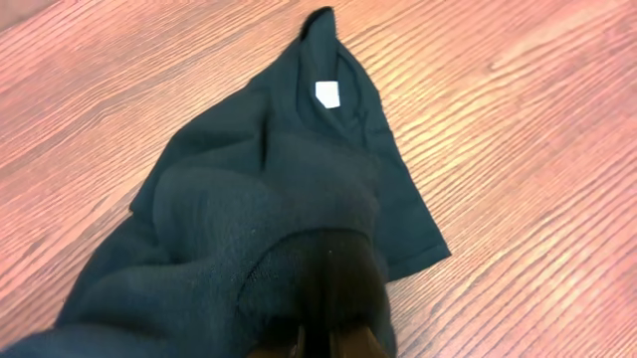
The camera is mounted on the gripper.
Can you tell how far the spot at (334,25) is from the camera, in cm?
37.2cm
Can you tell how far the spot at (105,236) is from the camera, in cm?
33.2cm
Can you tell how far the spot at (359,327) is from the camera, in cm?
6.3cm
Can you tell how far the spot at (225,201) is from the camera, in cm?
27.5cm
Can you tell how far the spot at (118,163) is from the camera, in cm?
34.9cm
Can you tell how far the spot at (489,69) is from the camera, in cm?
36.9cm
